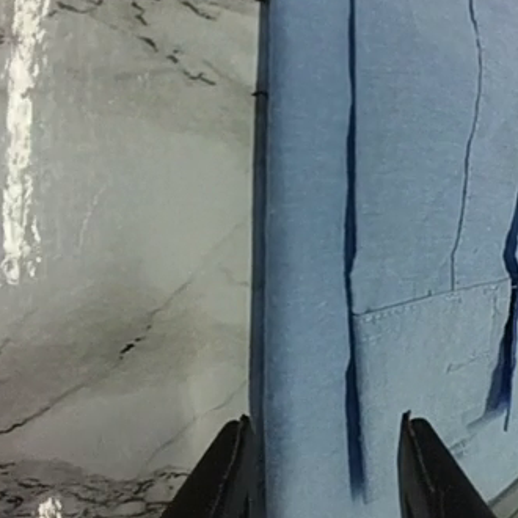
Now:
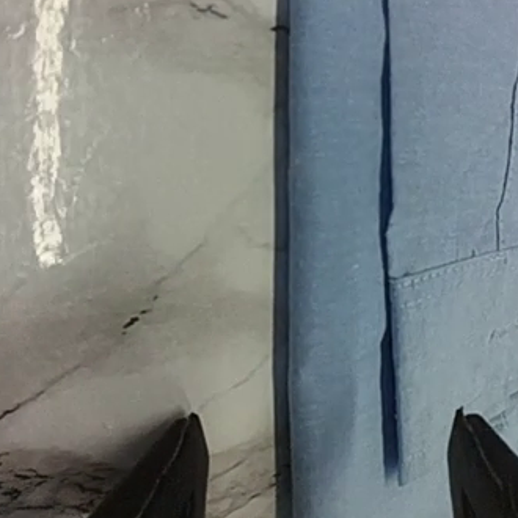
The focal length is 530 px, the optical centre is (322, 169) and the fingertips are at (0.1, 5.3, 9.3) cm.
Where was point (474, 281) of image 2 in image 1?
[431, 318]
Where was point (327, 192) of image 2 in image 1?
[298, 237]
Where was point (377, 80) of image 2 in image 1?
[343, 140]
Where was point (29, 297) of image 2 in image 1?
[39, 323]
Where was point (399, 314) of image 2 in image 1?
[361, 346]
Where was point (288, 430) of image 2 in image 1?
[262, 449]
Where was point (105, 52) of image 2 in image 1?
[111, 113]
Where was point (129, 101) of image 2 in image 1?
[130, 156]
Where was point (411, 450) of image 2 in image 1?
[374, 471]
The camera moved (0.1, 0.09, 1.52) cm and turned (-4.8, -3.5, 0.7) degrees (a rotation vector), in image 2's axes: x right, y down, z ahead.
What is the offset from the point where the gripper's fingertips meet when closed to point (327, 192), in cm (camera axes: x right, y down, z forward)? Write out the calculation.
Match in image 1: (298, 237)
Lens distortion: small
Without the rotation = (298, 237) rotated by (4.8, 3.5, -0.7) degrees = (331, 192)
Disparity in x = 331 − 327 = 4 px, too small to triangulate
Depth by eye ≈ 10.7 cm
Right of the camera = (x − centre x) × depth / focal length = (327 − 322) × 10.7 / 530 = 0.1 cm
Down from the camera = (y − centre y) × depth / focal length = (192 − 169) × 10.7 / 530 = 0.5 cm
Offset = (right, down, depth) − fingertips = (0.1, 0.5, 10.7) − (0.1, 5.3, 9.3) = (0.0, -4.8, 1.4) cm
Would closing now pinch that exact spot? no
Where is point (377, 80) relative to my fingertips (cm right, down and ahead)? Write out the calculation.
Match in image 1: (343, 140)
Lens distortion: too large to triangulate
Depth by eye ≈ 11.2 cm
Right of the camera = (x − centre x) × depth / focal length = (377 − 322) × 11.2 / 530 = 1.2 cm
Down from the camera = (y − centre y) × depth / focal length = (80 − 169) × 11.2 / 530 = -1.9 cm
Offset = (right, down, depth) − fingertips = (1.2, -1.9, 11.2) − (0.1, 5.3, 9.3) = (1.1, -7.2, 1.9) cm
Would closing now pinch that exact spot? no
